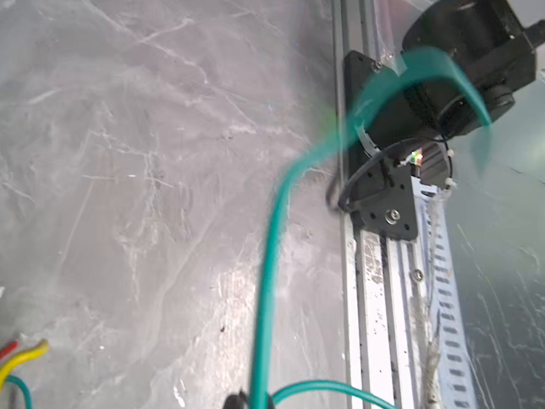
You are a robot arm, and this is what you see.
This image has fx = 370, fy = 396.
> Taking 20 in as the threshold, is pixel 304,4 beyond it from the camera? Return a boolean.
False
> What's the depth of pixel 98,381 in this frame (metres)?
Estimated at 0.201 m.
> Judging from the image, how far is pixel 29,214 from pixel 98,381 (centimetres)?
It's about 10.1 cm.
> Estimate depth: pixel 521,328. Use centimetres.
Around 38.6 cm.
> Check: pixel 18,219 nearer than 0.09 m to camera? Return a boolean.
False
